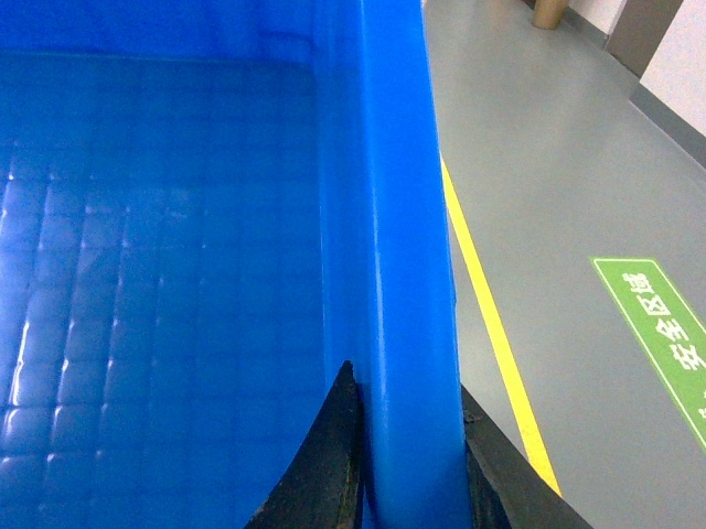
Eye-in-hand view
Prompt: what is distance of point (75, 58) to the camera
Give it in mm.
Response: 265mm, roughly.

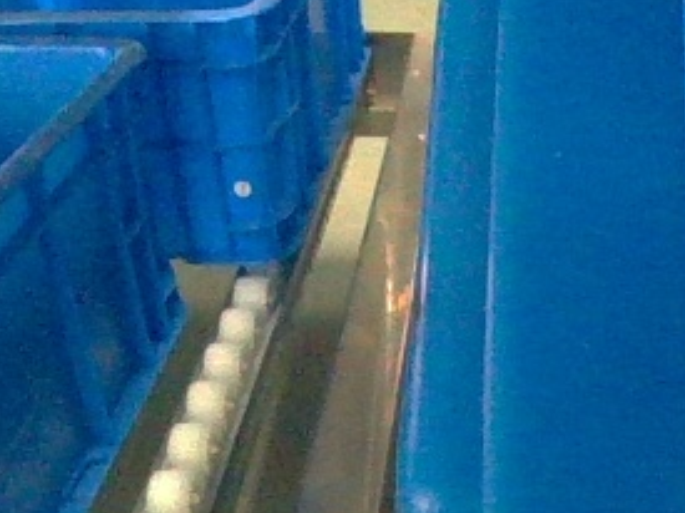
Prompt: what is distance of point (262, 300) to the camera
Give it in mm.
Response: 643mm, roughly.

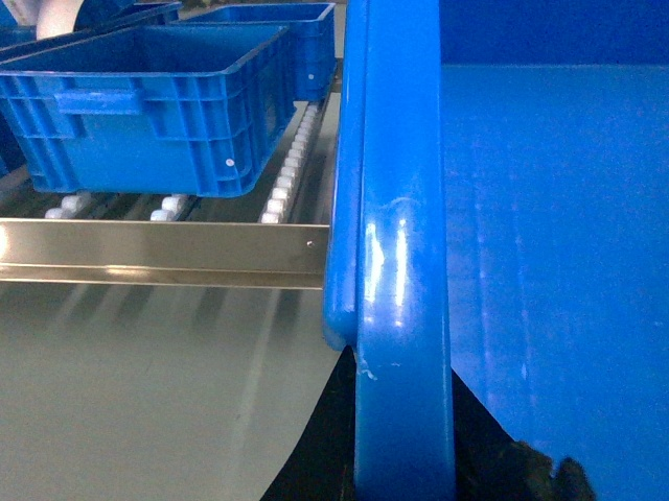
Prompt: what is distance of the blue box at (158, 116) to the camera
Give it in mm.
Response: 527mm, roughly.

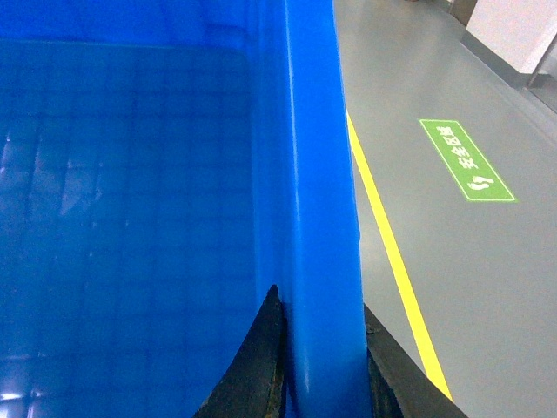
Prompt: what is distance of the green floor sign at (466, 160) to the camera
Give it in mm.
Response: 1851mm, roughly.

